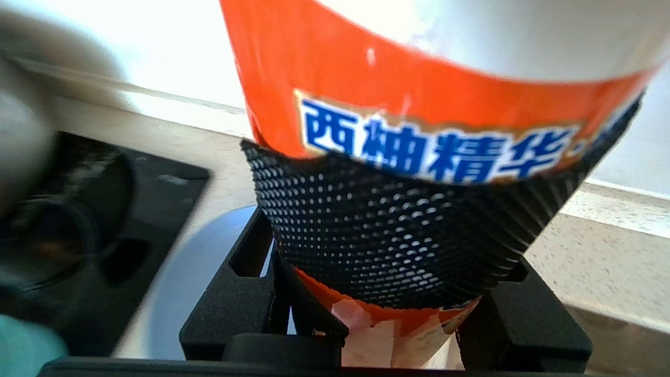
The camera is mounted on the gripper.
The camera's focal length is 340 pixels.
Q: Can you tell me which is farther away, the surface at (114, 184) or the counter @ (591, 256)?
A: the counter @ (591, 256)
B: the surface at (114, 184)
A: B
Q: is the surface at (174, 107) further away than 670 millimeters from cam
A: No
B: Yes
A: A
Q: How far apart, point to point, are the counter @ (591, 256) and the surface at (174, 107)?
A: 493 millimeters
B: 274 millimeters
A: A
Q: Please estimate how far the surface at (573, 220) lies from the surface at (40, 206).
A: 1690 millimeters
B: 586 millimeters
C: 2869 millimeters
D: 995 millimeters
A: B
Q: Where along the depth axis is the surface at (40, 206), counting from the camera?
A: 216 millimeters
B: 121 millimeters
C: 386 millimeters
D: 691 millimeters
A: C
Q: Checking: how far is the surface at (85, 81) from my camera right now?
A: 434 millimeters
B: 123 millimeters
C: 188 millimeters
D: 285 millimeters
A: A
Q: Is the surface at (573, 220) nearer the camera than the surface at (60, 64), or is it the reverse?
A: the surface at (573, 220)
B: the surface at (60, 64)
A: A
